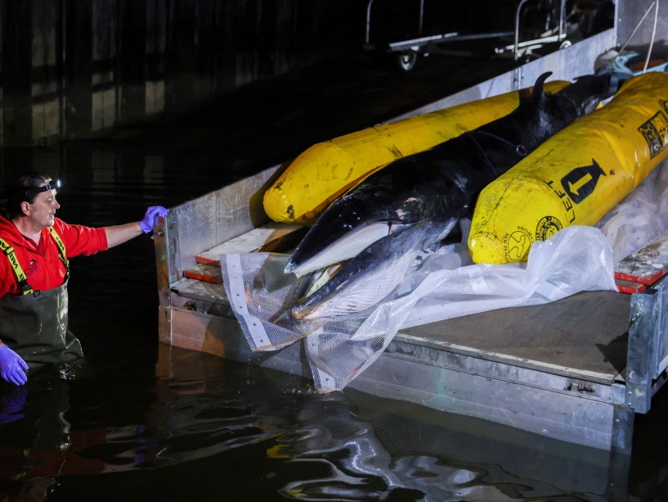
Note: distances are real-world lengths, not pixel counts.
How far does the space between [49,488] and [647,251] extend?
128 inches

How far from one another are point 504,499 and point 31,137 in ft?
25.6

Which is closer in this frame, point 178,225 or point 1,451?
point 1,451

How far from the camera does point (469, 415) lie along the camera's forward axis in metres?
4.34

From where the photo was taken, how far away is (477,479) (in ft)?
12.8

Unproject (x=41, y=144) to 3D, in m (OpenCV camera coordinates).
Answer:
(-3.11, -1.13, 10.17)

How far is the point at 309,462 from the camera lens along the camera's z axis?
13.1 ft

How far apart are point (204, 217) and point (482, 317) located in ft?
5.30

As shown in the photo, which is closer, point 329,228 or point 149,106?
point 329,228

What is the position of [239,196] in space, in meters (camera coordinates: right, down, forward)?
(-0.55, -0.31, 5.52)

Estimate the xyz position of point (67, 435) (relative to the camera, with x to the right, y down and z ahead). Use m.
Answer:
(-1.15, 0.79, 4.12)

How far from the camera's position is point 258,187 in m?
5.68

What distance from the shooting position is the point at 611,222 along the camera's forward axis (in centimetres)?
569

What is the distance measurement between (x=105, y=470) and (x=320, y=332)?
3.92 feet

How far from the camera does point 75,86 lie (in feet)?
35.8

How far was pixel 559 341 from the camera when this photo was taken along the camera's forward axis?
14.3 ft

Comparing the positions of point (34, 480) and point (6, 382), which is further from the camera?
point (6, 382)

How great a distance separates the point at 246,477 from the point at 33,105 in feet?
24.6

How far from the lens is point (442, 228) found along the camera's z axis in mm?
5114

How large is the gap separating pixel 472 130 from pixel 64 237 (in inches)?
104

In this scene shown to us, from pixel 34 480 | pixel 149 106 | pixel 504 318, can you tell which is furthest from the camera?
pixel 149 106

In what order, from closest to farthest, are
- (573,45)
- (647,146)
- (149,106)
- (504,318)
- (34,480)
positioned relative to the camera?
1. (34,480)
2. (504,318)
3. (647,146)
4. (573,45)
5. (149,106)

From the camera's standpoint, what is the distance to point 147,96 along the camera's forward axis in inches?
467
